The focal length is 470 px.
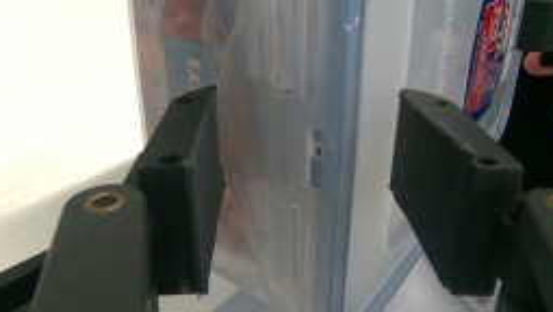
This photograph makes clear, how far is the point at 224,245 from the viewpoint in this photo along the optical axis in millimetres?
160

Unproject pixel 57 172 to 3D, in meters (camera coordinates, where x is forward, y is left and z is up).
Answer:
(0.381, 0.177, -0.013)

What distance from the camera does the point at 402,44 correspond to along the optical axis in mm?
133

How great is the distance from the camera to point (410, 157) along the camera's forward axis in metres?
0.10

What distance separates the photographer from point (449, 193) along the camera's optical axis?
3.44 inches

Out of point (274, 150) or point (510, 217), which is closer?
point (510, 217)

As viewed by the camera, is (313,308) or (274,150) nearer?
(274,150)

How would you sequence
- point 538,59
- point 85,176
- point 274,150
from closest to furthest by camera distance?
1. point 274,150
2. point 538,59
3. point 85,176

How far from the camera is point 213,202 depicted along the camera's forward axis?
0.10m

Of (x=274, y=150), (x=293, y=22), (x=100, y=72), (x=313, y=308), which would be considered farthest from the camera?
(x=100, y=72)

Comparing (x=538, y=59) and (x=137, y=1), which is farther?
(x=538, y=59)

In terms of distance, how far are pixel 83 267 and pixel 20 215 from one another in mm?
324

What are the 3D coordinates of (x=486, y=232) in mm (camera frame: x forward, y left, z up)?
(84, -38, -14)

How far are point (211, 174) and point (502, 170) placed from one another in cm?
5.5

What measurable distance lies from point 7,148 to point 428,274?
0.42 metres

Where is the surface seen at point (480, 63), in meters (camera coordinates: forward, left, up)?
(0.201, -0.088, 0.040)

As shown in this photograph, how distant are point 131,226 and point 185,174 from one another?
0.01 meters

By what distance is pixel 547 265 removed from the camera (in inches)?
2.58

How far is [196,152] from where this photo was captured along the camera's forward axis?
86 mm

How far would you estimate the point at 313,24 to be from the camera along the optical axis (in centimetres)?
9.7

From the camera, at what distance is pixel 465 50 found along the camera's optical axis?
0.18m

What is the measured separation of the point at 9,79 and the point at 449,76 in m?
0.40
